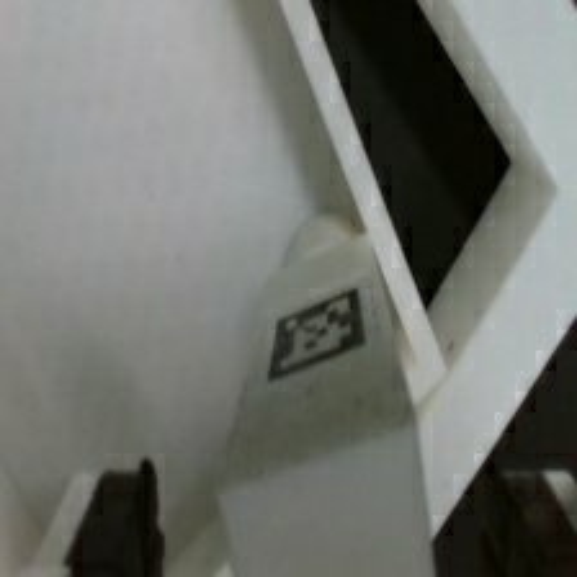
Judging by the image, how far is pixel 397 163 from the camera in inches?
5.42

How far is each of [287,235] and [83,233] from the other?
7.4 cm

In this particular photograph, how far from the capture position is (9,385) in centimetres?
16.1

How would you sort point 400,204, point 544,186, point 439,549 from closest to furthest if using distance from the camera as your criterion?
point 544,186
point 400,204
point 439,549

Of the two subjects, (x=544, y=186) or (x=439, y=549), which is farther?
(x=439, y=549)

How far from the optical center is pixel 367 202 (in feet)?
0.40

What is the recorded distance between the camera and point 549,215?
0.371 ft

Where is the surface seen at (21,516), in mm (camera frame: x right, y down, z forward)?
(-112, 54, 168)

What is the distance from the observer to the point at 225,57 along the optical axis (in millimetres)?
135

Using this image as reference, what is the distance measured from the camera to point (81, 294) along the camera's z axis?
6.00 inches

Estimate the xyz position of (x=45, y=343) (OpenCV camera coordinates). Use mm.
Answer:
(-95, 13, 157)

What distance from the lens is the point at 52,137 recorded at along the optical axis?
0.470ft

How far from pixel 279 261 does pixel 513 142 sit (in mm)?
77

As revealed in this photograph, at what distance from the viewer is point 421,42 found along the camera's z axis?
0.429 ft

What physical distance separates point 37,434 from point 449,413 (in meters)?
0.16

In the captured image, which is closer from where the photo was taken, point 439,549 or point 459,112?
point 459,112

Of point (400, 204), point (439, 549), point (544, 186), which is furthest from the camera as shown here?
point (439, 549)

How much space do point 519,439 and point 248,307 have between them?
10.6 cm

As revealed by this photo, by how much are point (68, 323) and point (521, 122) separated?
157mm

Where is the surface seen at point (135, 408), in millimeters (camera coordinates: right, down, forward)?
(-61, 27, 159)

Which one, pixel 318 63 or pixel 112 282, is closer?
pixel 318 63

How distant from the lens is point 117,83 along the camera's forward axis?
0.454ft

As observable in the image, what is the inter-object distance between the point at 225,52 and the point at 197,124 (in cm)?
1.7
